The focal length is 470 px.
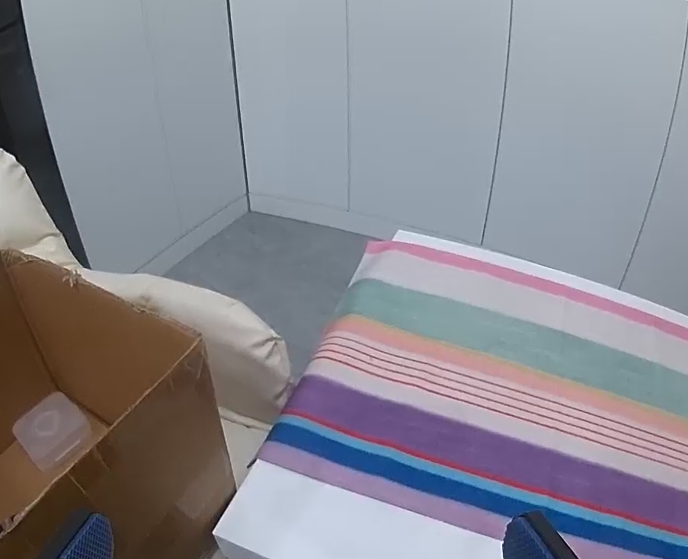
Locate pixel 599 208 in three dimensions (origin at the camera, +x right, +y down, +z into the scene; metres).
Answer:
(0.735, -0.239, 1.210)

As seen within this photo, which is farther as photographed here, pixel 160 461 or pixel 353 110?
pixel 353 110

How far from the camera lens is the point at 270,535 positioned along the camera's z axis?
0.330 metres

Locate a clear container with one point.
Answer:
(51,434)

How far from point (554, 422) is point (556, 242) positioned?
1.033 m

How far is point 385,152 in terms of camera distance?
1.449 meters

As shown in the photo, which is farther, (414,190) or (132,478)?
(414,190)

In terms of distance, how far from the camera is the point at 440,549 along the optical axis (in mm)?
321

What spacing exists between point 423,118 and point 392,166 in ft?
0.651

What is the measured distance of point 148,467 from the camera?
0.244 m

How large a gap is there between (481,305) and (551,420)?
0.190 meters

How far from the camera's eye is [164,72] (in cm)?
122.8

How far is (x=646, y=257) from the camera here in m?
1.196

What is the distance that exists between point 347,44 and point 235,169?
63.6 centimetres

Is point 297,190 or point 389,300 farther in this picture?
point 297,190

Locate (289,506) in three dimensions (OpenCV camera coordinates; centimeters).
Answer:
(-4.4, 18.6, 35.2)

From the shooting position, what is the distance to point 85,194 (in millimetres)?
1098

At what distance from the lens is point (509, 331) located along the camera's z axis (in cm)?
54.5
